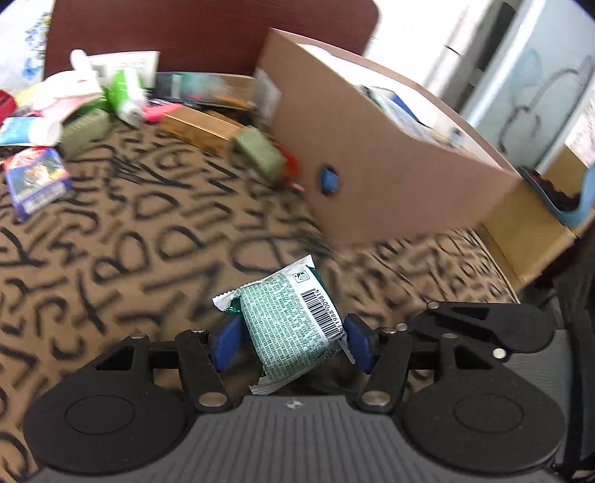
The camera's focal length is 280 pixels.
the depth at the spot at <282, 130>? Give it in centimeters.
25.6
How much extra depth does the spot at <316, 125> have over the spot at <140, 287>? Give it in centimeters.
5.7
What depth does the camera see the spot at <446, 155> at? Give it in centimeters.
16.1
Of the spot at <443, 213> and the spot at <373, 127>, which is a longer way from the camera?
spot at <443, 213>
